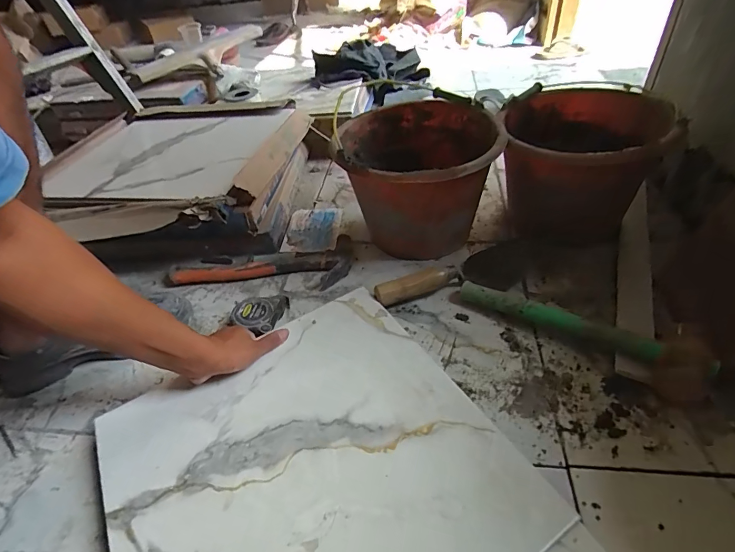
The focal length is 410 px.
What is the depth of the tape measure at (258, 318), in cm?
63.7
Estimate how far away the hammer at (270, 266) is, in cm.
72.6
